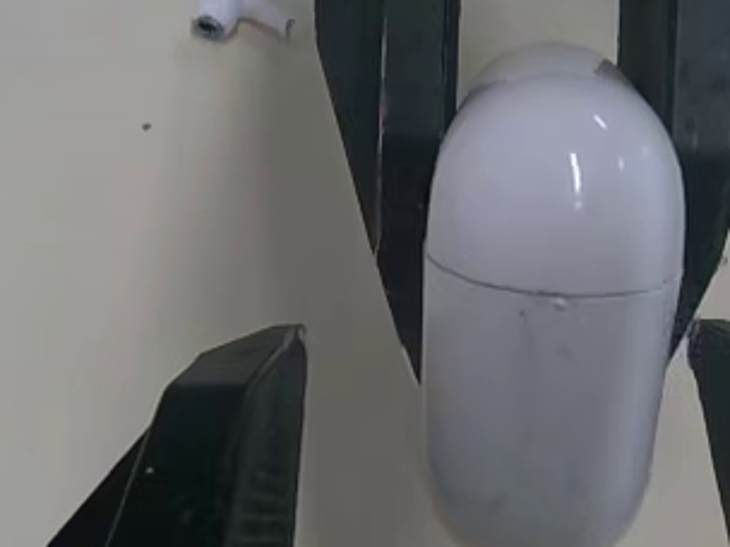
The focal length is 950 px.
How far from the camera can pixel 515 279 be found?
0.245 ft

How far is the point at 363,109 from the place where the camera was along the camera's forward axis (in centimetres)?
9.0

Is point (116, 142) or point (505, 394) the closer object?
point (505, 394)

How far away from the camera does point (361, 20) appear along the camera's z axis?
0.301 feet

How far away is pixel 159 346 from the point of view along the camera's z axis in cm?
19.6

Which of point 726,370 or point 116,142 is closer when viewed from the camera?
point 726,370

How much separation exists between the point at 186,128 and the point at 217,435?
178 millimetres

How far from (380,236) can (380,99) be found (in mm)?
13

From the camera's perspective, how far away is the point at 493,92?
0.274ft

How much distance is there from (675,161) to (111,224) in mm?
164

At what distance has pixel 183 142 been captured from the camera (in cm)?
23.8

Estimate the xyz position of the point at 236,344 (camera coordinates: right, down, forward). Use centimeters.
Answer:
(-1.2, 0.7, 9.0)

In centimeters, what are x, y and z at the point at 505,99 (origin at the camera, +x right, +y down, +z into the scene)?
(1.2, -1.5, 8.1)

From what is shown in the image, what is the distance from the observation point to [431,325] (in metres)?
0.08

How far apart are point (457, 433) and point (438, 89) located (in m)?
0.03

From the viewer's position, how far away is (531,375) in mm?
77

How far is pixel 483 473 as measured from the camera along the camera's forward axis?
0.08m

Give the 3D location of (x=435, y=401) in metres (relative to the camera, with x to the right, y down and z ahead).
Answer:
(0.006, 0.012, 0.084)

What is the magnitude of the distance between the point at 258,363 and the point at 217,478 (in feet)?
0.05

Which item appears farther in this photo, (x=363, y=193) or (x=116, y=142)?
(x=116, y=142)
